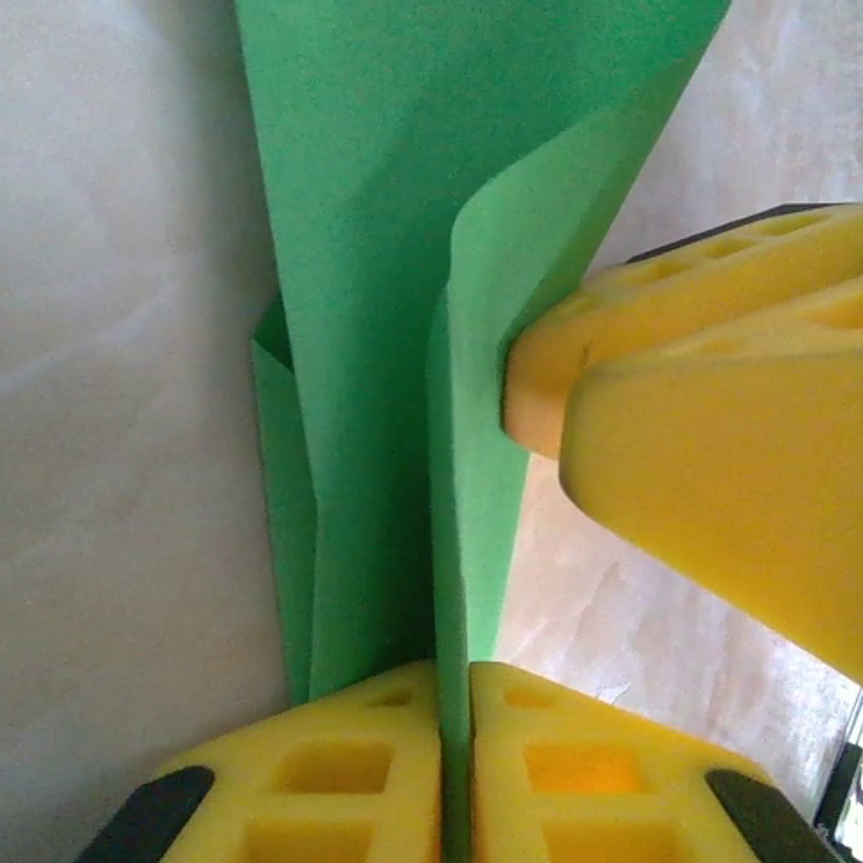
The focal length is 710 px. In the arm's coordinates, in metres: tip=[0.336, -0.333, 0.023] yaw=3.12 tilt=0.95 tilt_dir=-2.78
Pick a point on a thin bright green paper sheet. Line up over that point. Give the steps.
Thin bright green paper sheet: at (457, 144)
Where the gripper would land: (410, 676)
Offset right in the picture ≈ -0.002 m
Offset up in the picture ≈ 0.069 m
Picture right, in the arm's axes = (cos(yaw), sin(yaw)) = (cos(3.12), sin(3.12)) = (-1.000, 0.022)
Picture up, in the arm's axes = (-sin(yaw), cos(yaw)) = (-0.022, -1.000)
Move = offset right × picture right + offset up × picture up = -0.002 × (-1.000, 0.022) + 0.069 × (-0.022, -1.000) = (0.000, -0.069) m
Goal = tip + move = (0.336, -0.333) + (0.000, -0.069) = (0.336, -0.402) m
Length of the move = √(0.000² + (-0.069)²) = 0.069 m
Lined up before moving (within 0.02 m)? 0.069 ≥ 0.02, so no
